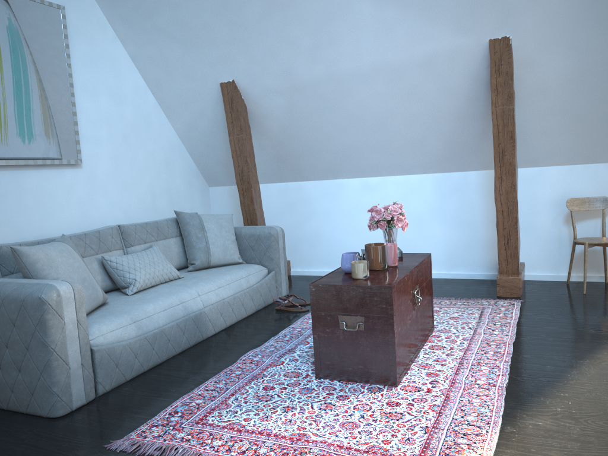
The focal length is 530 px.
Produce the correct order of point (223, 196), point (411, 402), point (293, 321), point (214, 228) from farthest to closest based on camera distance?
point (223, 196), point (214, 228), point (293, 321), point (411, 402)

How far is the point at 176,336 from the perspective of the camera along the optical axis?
10.3 ft

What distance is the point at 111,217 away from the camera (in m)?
4.42

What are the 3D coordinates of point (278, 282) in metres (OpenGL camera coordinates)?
(-0.21, -0.45, -4.36)

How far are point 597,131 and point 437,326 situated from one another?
2004 mm

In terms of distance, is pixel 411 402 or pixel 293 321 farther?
pixel 293 321

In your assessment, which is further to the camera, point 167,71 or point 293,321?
point 167,71

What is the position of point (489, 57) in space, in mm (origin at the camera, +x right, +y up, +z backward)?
(1323, 1213, -3753)

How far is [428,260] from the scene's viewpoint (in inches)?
126

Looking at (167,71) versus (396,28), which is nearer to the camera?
(396,28)

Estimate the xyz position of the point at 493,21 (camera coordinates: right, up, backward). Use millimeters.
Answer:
(1281, 1393, -3555)

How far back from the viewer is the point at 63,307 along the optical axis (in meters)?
2.42

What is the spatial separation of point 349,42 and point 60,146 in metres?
2.30

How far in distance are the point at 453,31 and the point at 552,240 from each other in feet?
6.31

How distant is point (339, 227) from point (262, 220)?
0.77 m

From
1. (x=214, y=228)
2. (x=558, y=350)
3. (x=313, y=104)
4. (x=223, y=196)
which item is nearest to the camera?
(x=558, y=350)

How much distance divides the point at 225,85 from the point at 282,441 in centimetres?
331

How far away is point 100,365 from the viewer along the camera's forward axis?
2623mm

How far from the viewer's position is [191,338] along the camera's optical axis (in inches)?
129

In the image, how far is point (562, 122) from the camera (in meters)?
3.98

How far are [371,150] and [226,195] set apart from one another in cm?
175

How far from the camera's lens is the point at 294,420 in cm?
222

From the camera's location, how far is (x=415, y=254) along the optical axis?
3272 mm
